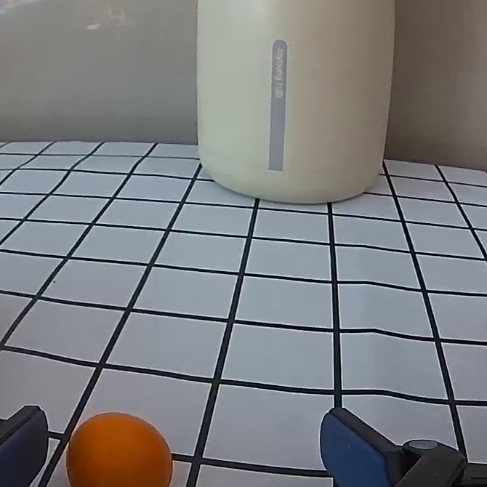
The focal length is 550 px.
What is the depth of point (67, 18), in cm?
43.6
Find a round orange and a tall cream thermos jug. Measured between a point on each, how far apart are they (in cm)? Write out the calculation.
Round orange: at (120, 465), depth ≈ 14.2 cm
Tall cream thermos jug: at (296, 24), depth ≈ 27.8 cm
Gap across the image ≈ 21.2 cm
Depth gap = 27.8 - 14.2 = 13.6 cm
Distance = √(gap across the image² + depth gap²) = √(21.2² + 13.6²) = 25.2 cm
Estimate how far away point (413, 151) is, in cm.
43.0
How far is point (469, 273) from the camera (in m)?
0.266
